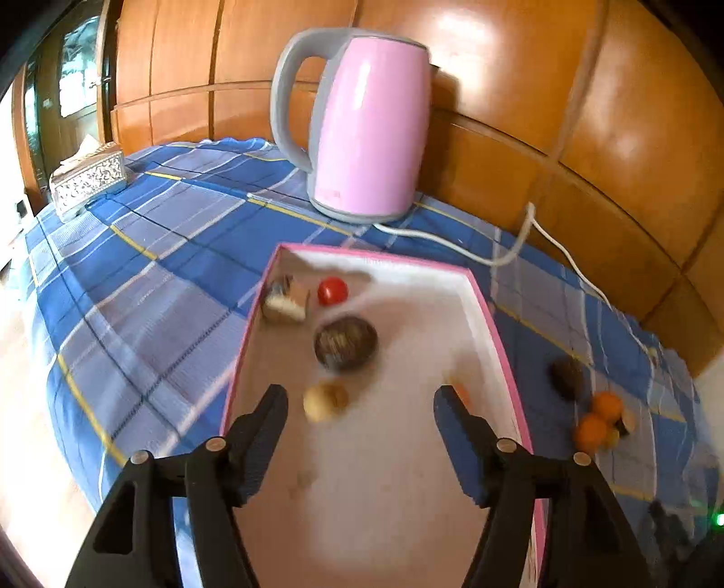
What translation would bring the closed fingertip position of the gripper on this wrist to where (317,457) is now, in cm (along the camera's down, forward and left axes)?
(5.0, 1.9, 2.5)

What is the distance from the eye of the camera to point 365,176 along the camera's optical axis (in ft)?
0.934

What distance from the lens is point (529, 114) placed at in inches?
11.11

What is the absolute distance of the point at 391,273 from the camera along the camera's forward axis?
0.837 feet

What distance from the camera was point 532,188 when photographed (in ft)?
1.174

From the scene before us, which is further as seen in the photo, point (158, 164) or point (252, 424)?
point (158, 164)

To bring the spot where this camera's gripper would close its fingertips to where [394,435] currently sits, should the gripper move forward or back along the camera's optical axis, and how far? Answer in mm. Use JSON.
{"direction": "forward", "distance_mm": 36}

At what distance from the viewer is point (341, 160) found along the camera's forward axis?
0.274 m

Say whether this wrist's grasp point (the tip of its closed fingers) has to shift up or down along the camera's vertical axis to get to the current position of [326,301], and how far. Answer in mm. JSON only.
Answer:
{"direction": "up", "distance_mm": 46}

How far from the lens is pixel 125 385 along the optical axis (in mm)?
145

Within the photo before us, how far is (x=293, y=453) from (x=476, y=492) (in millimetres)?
118

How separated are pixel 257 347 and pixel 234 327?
1.39 inches

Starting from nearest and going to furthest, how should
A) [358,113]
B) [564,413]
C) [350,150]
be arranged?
[564,413]
[358,113]
[350,150]

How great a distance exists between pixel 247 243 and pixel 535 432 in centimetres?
33.3

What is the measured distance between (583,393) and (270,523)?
31.8cm

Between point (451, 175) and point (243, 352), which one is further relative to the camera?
point (451, 175)

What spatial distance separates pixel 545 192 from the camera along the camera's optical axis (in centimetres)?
35.0

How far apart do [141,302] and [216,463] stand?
218 mm

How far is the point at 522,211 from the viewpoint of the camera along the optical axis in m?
0.391

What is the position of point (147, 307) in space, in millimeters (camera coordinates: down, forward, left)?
(-7, 197, 190)

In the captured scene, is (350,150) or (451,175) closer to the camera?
(350,150)

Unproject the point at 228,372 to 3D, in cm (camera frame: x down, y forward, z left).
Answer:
(4.0, 17.7, 9.1)

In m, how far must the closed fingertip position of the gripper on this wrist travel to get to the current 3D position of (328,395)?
0.031

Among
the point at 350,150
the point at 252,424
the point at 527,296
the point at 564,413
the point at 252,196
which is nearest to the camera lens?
the point at 252,424

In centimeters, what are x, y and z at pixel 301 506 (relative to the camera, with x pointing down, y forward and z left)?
(10.8, 12.7, 3.3)

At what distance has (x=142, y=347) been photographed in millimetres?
170

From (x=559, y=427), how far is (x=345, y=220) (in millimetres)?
323
